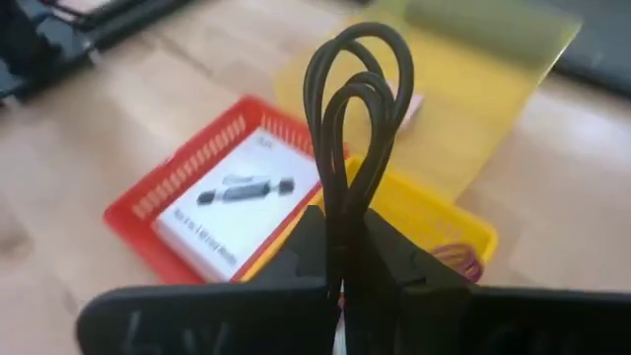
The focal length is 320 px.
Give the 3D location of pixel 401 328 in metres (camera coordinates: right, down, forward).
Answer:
(0.017, 0.030, 0.063)

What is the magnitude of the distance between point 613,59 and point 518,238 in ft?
0.92

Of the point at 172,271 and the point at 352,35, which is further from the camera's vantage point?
the point at 172,271

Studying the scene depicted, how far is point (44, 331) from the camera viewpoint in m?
0.24

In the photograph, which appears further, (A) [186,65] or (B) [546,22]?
(A) [186,65]

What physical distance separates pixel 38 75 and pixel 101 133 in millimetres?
128

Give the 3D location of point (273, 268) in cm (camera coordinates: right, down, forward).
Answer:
(-0.8, 1.9, 6.5)

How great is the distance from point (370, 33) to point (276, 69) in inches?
12.71

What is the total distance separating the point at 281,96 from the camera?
0.29 m

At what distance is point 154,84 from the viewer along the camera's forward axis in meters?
0.40

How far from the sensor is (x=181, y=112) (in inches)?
14.42

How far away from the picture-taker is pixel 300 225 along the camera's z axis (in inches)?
3.64

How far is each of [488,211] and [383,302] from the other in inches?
9.68

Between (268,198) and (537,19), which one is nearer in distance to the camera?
(268,198)

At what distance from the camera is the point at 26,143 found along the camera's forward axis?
0.35 metres

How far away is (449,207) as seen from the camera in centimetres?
22.2

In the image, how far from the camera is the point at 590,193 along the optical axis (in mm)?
284
